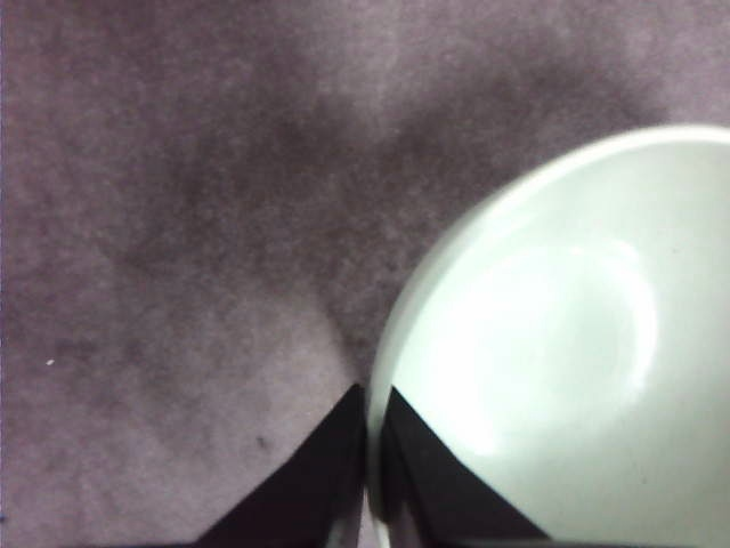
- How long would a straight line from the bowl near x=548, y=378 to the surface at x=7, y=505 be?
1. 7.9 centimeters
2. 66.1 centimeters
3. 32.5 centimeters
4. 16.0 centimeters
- 4
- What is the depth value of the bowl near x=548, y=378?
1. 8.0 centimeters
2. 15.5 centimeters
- 2
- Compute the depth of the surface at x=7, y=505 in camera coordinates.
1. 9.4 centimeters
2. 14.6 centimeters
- 2
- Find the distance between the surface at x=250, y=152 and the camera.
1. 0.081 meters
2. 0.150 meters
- 2
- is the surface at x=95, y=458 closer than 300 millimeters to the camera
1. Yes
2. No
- 1
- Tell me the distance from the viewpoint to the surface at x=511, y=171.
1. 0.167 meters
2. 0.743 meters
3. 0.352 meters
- 1
